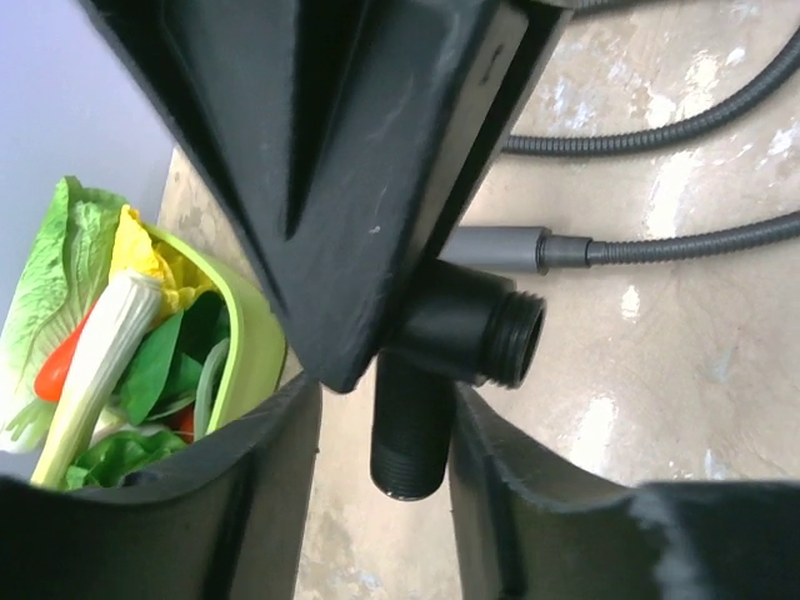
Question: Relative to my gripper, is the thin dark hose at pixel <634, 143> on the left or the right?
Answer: right

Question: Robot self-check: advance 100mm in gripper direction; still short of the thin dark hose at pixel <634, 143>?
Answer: Yep.

